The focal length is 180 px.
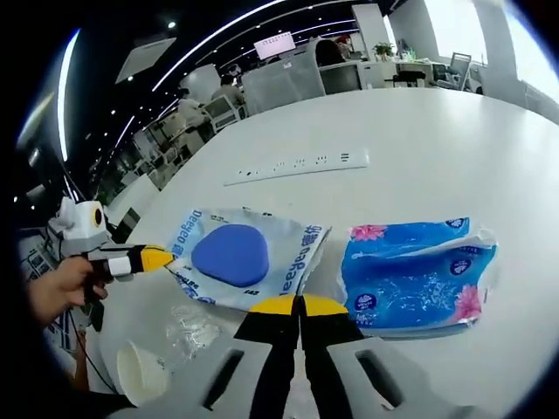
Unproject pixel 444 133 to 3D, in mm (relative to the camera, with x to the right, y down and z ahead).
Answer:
(327, -175, 275)

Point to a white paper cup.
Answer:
(140, 371)

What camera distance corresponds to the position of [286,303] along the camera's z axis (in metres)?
0.103

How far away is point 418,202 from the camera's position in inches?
7.84

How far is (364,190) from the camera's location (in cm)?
24.6

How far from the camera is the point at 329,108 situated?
550 millimetres

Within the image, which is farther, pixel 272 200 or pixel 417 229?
pixel 272 200

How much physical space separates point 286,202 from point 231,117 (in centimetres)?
257.2

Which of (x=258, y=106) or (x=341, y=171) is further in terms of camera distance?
(x=258, y=106)

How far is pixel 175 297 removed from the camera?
22.5 cm

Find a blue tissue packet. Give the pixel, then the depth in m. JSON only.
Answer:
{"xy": [419, 275], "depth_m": 0.118}

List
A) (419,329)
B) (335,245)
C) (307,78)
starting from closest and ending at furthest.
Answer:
(419,329) < (335,245) < (307,78)

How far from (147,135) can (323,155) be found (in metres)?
5.301

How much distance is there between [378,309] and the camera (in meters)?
0.120

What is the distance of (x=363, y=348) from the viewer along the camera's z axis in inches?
2.22

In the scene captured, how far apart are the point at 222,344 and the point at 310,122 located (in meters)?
0.553

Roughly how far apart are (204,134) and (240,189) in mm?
3075

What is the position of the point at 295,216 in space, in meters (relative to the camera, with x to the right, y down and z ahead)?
(0.002, 0.005, 0.256)

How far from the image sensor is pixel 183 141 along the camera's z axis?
309.7 centimetres
